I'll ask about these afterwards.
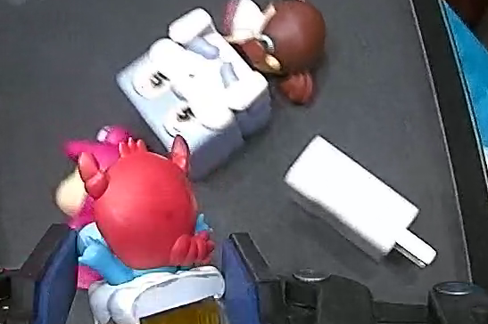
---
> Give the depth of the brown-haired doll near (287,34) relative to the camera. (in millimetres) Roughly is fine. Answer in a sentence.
The scene depth at the brown-haired doll near (287,34) is 267 mm.
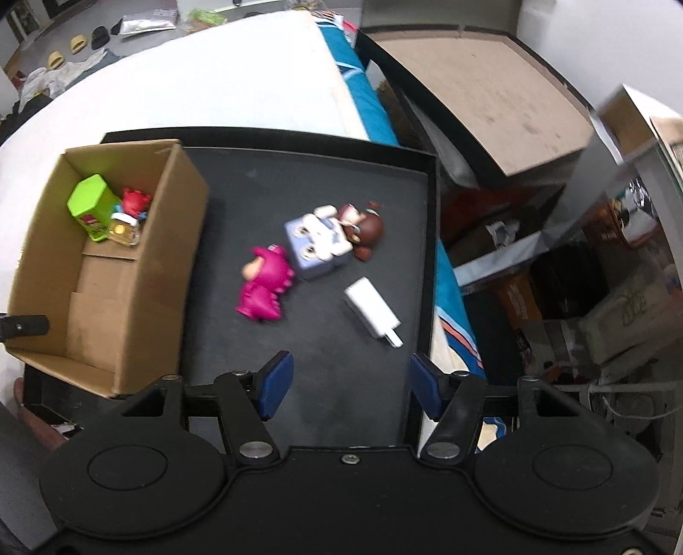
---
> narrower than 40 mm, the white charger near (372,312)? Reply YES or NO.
YES
